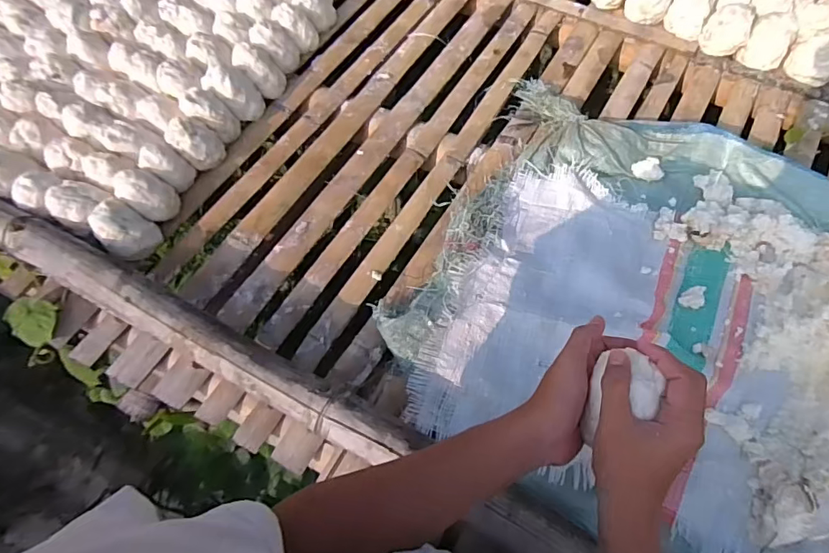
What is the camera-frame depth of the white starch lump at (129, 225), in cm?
74.4
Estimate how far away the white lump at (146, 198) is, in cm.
77.3
